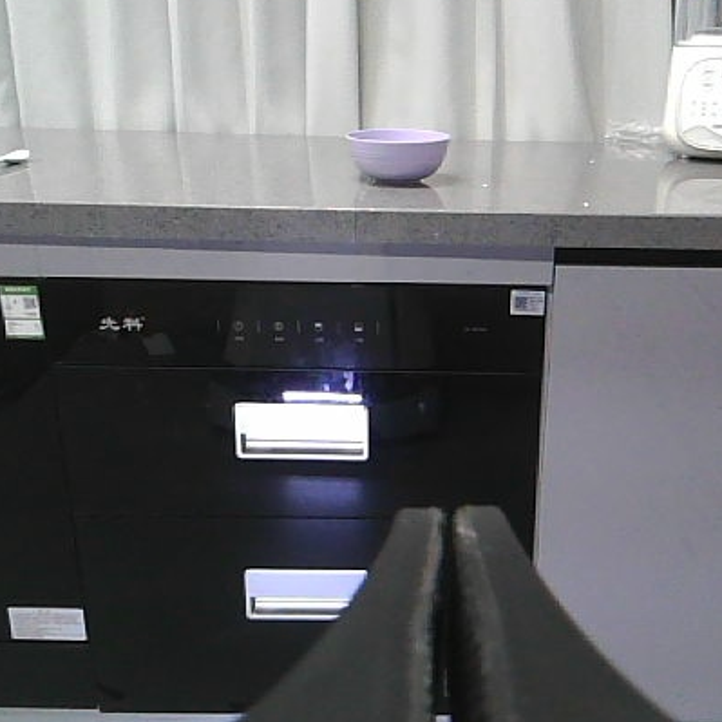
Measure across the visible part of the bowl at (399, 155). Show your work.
Real size ≈ 11.4 cm
Opposite edges: (351, 155), (444, 155)
Size in pixels = 444 − 351 = 93 px
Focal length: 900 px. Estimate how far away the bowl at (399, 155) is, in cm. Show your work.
Distance = focal length × real size / size in pixels = 900 × 11.4 / 93 = 110.3 cm
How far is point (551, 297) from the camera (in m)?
1.04
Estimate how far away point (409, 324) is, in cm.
105.3
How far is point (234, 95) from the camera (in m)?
1.58
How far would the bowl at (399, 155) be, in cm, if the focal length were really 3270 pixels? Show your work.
Distance = focal length × real size / size in pixels = 3270 × 11.4 / 93 = 400.8 cm
